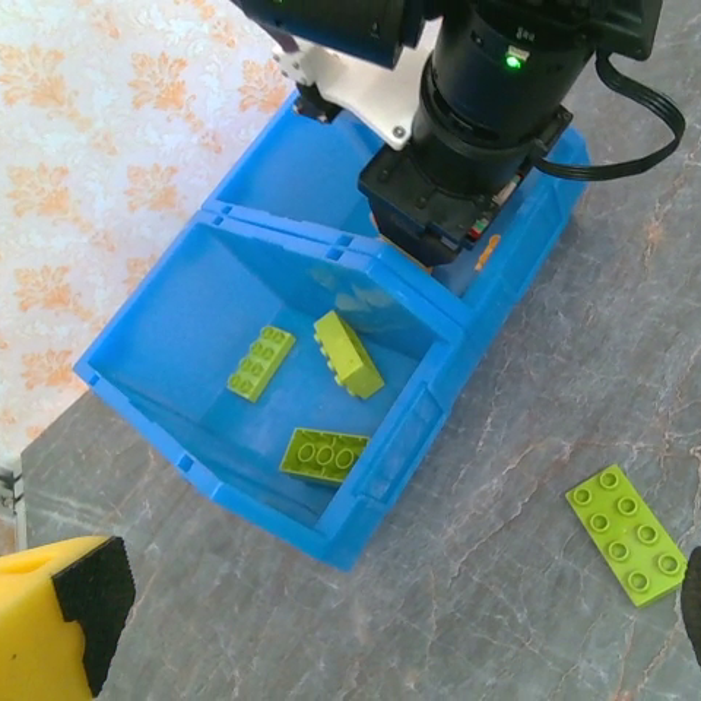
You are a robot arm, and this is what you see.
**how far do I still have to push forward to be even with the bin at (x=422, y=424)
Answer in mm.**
Estimated 216 mm.

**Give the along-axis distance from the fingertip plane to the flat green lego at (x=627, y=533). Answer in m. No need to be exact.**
0.15 m.

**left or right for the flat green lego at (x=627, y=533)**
Right, as far as I can tell.

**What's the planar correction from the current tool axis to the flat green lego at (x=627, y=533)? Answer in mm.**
It's 108 mm to the right and 132 mm down.

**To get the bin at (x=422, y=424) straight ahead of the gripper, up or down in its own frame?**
For pointing at the bin at (x=422, y=424), the required vertical shift in the gripper's frame is down.

